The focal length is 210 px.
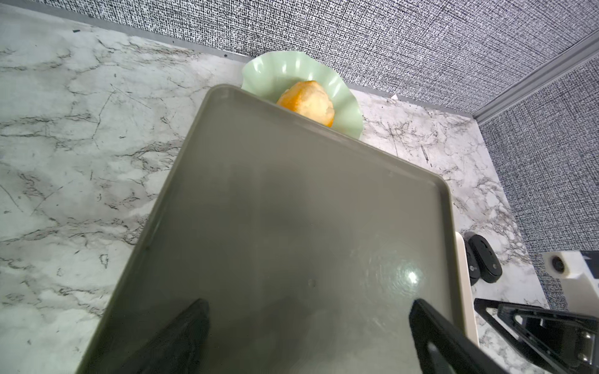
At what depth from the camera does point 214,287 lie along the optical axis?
115mm

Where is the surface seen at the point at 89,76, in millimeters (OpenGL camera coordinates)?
(-305, 151, -296)

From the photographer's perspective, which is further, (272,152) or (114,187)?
(114,187)

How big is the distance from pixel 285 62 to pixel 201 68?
0.486ft

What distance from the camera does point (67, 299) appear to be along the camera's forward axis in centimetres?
22.2

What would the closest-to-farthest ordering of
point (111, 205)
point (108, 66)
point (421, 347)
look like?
point (421, 347) → point (111, 205) → point (108, 66)

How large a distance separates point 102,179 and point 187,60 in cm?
22.6

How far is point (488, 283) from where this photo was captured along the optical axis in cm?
46.1

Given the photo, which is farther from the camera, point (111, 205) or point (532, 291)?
point (532, 291)

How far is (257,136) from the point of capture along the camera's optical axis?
14.7 cm

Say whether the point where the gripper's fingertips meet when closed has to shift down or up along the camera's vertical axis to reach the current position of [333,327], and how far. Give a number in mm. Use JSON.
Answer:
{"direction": "down", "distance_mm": 30}

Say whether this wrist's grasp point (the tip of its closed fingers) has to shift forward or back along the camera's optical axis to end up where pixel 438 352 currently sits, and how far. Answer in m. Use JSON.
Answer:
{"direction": "back", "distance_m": 0.030}

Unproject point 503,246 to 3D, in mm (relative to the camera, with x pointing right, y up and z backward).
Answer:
(496, -134, -521)

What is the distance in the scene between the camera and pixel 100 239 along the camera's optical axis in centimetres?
24.6

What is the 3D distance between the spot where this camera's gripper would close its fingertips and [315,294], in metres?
0.04

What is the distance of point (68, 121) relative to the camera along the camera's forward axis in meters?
0.27

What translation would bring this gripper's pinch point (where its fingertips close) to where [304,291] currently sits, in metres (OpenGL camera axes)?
(0.000, -0.009, -0.035)

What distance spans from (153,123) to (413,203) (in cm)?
35.7

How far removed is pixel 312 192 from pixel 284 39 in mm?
398

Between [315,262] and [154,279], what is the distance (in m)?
0.09

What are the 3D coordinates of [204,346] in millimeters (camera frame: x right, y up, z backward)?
(-50, -73, -104)

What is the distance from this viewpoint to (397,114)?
0.53m

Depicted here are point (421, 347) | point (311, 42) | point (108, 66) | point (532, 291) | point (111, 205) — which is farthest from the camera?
point (532, 291)

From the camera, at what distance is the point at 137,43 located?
0.34 meters

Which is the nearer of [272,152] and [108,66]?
[272,152]

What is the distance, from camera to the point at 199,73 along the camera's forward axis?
1.188 feet

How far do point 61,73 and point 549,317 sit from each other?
2.158 ft
